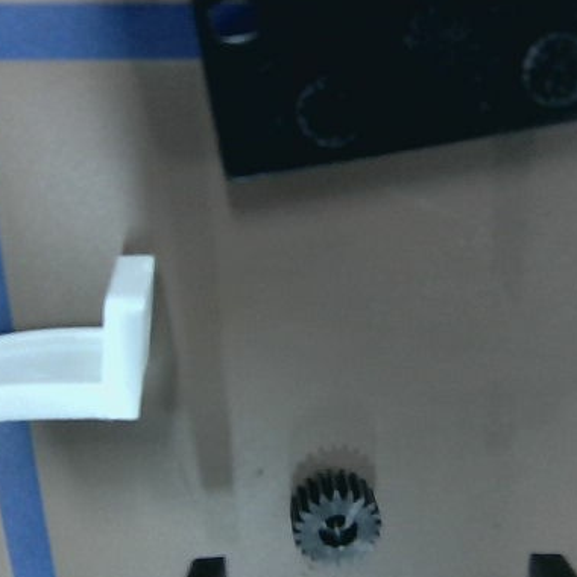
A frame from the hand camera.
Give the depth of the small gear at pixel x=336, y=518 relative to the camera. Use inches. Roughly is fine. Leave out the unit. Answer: 7
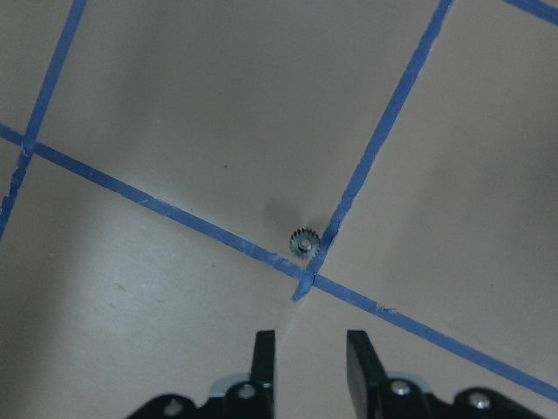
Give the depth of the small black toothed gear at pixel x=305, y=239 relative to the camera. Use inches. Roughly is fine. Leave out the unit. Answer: 12
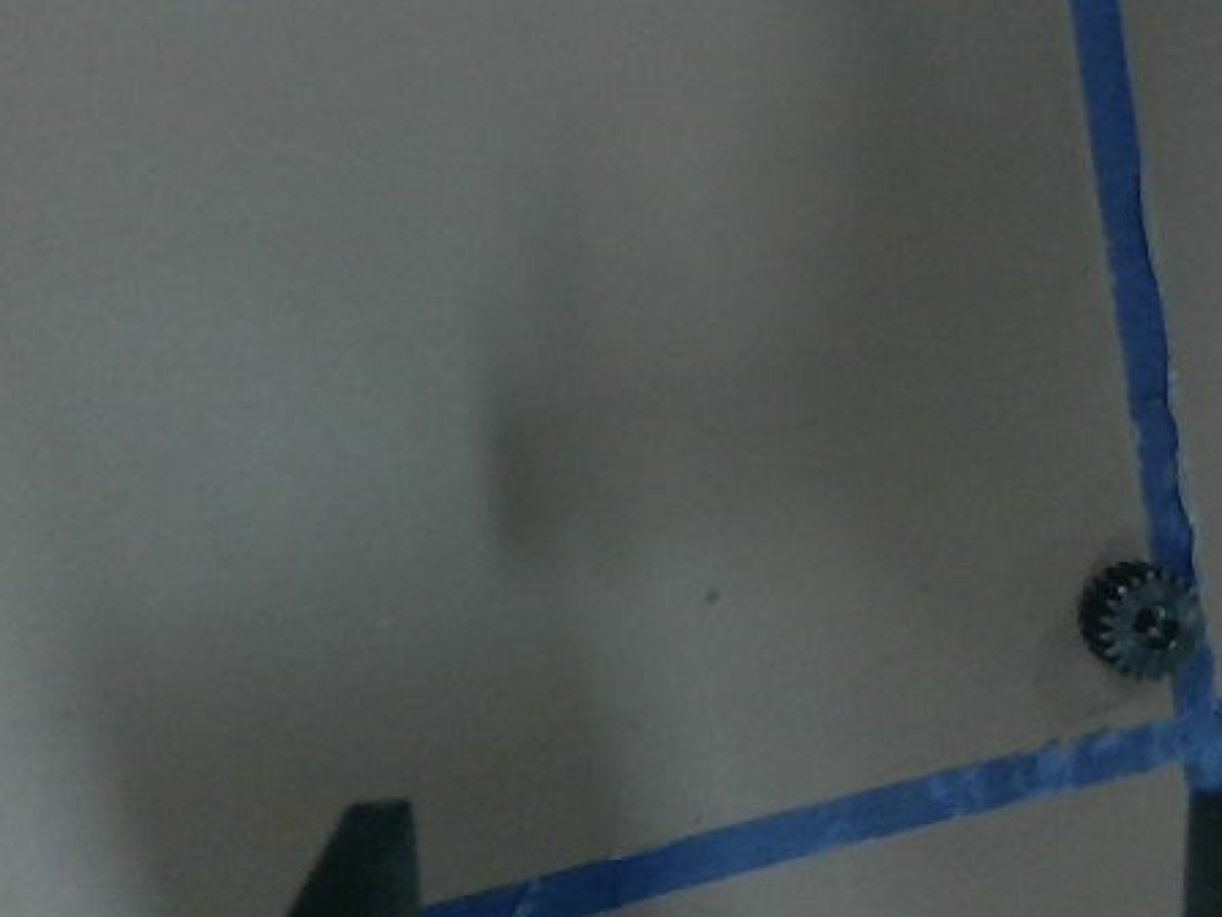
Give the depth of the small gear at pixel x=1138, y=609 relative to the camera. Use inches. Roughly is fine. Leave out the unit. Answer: 9
